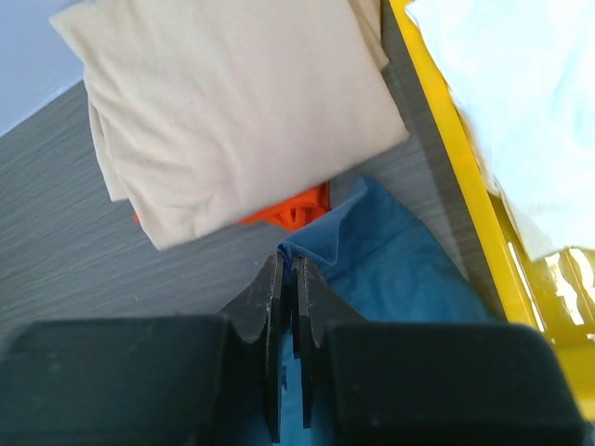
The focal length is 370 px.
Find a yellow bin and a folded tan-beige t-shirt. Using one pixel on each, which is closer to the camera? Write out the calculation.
Yellow bin: at (465, 186), depth ≈ 19.9 cm
Folded tan-beige t-shirt: at (231, 111), depth ≈ 29.0 cm
Compare the depths: 19.9 < 29.0
Closer to the camera: yellow bin
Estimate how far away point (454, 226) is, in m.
0.258
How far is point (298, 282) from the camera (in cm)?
11.2
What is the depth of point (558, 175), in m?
0.197
